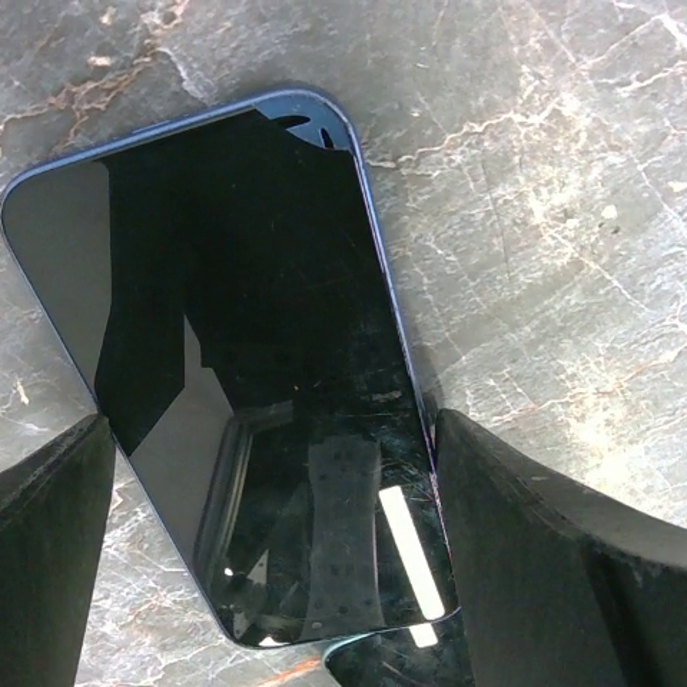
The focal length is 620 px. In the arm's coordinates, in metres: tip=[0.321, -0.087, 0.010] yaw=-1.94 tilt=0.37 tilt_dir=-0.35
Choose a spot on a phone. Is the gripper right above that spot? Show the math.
Phone: pixel (191, 235)
Going straight down, the gripper lands at: (283, 422)
Error right in the picture ≈ -0.019 m
Error up in the picture ≈ 0.048 m
Picture right, in the arm's axes = (cos(yaw), sin(yaw)) = (cos(-1.94), sin(-1.94)) = (-0.361, -0.933)
Picture up, in the arm's axes = (-sin(yaw), cos(yaw)) = (0.933, -0.361)
Move = error right · picture right + error up · picture up = -0.019 · (-0.361, -0.933) + 0.048 · (0.933, -0.361) = (0.052, 0.000) m
Goal = tip + move = (0.321, -0.087) + (0.052, 0.000) = (0.373, -0.087) m
Length of the move = √(0.052² + 0.000²) = 0.052 m
Lined up (within 0.02 m)? 0.052 ≥ 0.02, so no
